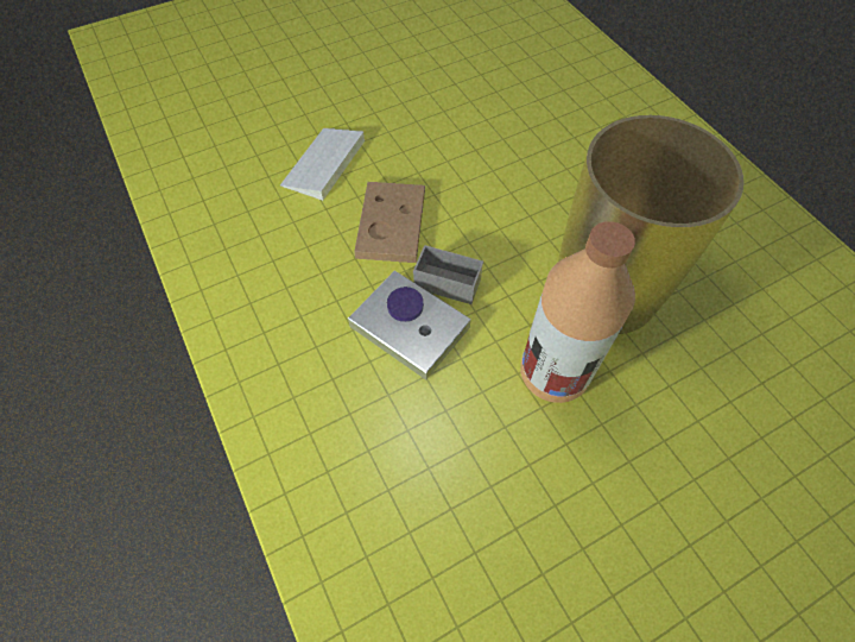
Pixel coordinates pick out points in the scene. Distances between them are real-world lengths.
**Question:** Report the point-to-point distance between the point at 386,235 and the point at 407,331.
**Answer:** roughly 12.9 cm

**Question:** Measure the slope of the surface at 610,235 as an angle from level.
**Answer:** roughly 0 degrees

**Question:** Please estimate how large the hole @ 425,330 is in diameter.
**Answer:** roughly 1.3 cm

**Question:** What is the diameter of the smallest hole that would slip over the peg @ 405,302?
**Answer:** roughly 3.7 cm

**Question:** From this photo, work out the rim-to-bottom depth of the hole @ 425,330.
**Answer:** roughly 1.6 cm

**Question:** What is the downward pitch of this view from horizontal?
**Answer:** roughly 59 degrees

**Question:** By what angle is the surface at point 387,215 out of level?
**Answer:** roughly 2 degrees

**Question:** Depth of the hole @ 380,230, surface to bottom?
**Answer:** roughly 0.5 cm

